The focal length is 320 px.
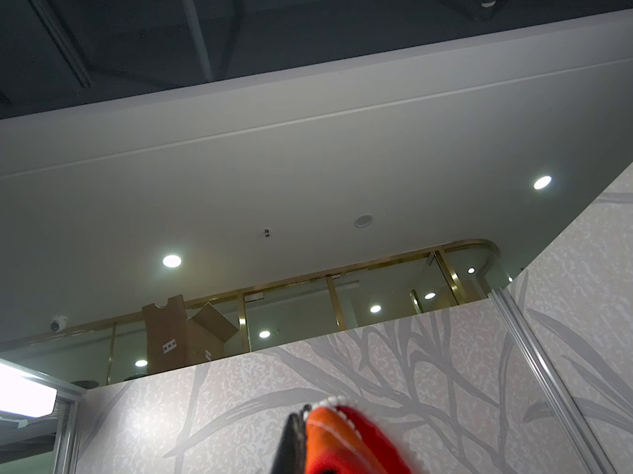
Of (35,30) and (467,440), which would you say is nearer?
(467,440)

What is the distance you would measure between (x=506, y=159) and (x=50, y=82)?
8.678 ft

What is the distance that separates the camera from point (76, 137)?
136.7cm

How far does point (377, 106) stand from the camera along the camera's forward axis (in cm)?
162.7

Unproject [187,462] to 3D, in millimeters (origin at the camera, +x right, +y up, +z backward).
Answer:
(-264, -431, -623)

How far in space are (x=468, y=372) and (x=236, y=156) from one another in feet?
4.505

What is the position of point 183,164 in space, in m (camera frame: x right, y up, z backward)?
(-0.680, 0.345, -1.595)

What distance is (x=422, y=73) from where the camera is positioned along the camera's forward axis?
1.547 metres

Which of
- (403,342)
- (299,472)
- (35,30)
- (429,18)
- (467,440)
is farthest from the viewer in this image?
(429,18)

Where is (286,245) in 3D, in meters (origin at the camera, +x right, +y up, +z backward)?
(-0.228, -0.063, -2.328)

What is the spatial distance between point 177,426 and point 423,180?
6.348 ft

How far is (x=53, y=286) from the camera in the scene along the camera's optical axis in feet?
6.712

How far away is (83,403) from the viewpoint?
0.680 metres

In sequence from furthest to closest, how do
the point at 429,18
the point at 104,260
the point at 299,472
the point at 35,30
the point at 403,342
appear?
the point at 104,260, the point at 429,18, the point at 35,30, the point at 403,342, the point at 299,472

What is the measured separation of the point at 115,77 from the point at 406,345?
6.036ft

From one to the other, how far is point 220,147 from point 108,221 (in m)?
0.800

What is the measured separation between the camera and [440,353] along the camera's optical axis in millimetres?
741

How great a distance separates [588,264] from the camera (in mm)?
583

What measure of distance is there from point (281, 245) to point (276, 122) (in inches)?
38.34

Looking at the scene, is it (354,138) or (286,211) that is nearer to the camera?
(354,138)

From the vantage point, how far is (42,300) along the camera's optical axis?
2.129 m

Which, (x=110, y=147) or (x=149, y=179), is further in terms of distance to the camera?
(x=149, y=179)

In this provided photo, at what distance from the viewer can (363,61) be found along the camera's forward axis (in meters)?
1.465
